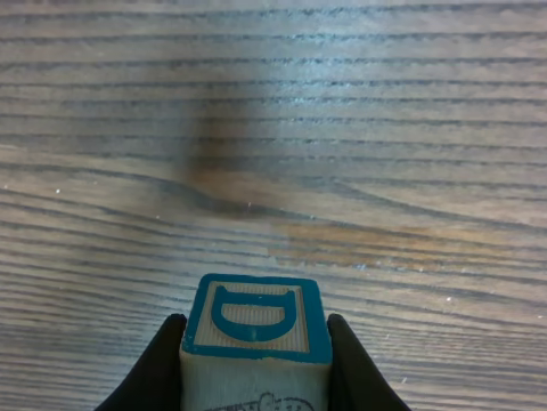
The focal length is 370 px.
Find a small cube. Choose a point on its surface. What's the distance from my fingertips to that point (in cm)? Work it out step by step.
Where the fingertips would meet: at (241, 337), depth ≈ 9.5 cm
Small cube: at (255, 346), depth ≈ 7.5 cm
Forward = object depth - fingertip depth = 7.5 - 9.5 = -2.0 cm
Right of the fingertips ≈ 0.3 cm
Down from the fingertips ≈ -0.5 cm
Straight-line distance = sqrt(forward^2 + right^2 + down^2) = sqrt((-2.0)^2 + 0.3^2 + (-0.5)^2) = 2.1 cm
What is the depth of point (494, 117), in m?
0.134
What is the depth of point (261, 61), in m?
0.128
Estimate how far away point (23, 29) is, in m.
0.124
